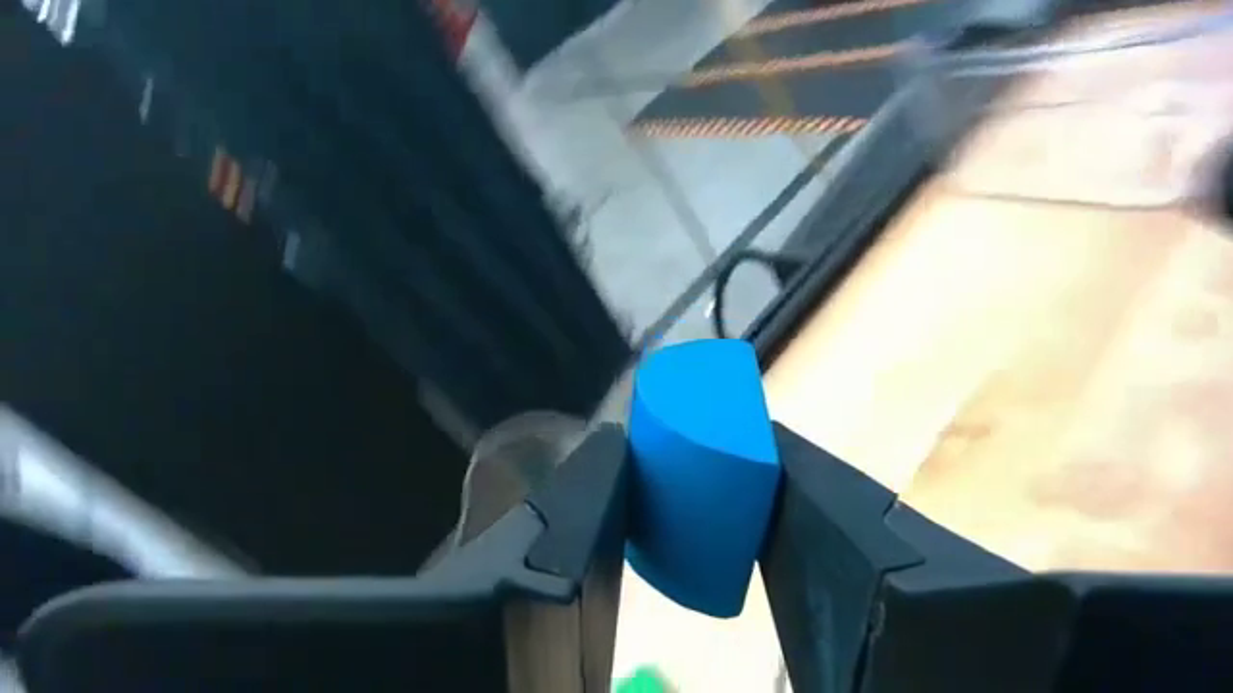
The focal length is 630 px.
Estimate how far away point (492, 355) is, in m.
1.438
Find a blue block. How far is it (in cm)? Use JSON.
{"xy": [700, 420], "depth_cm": 9.0}
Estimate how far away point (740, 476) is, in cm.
8.5
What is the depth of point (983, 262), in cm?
38.2
